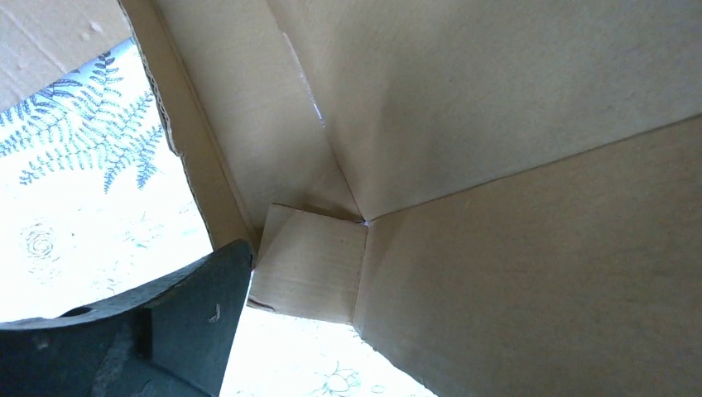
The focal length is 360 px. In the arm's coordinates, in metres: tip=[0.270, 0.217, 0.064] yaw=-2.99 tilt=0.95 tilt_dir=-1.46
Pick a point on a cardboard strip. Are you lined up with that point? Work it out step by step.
Cardboard strip: at (313, 244)
Where the gripper would land if it went straight down: (348, 242)
Offset right in the image ~ -0.018 m
Offset up in the image ~ 0.000 m
Image right, in the arm's axes = (cos(yaw), sin(yaw)) = (cos(-2.99), sin(-2.99)) = (-0.989, -0.151)
Image up, in the arm's axes = (-sin(yaw), cos(yaw)) = (0.151, -0.989)
Move = offset right * image right + offset up * image up = -0.018 * (-0.989, -0.151) + 0.000 * (0.151, -0.989) = (0.018, 0.003) m
Target = tip + move = (0.270, 0.217) + (0.018, 0.003) = (0.288, 0.220) m
Distance to move = sqrt(0.018**2 + 0.003**2) = 0.018 m
Lined up (within 0.02 m)? 0.018 < 0.02, so yes
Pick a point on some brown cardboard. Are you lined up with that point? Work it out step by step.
Brown cardboard: at (57, 32)
Where the gripper would land if it went straight down: (348, 242)
Offset right in the image ~ -0.160 m
Offset up in the image ~ 0.116 m
Image right, in the arm's axes = (cos(yaw), sin(yaw)) = (cos(-2.99), sin(-2.99)) = (-0.989, -0.151)
Image up, in the arm's axes = (-sin(yaw), cos(yaw)) = (0.151, -0.989)
Move = offset right * image right + offset up * image up = -0.160 * (-0.989, -0.151) + 0.116 * (0.151, -0.989) = (0.176, -0.091) m
Target = tip + move = (0.270, 0.217) + (0.176, -0.091) = (0.446, 0.126) m
Distance to move = sqrt(0.176**2 + (-0.091)**2) = 0.198 m
Lined up (within 0.02 m)? 0.198 >= 0.02, so no
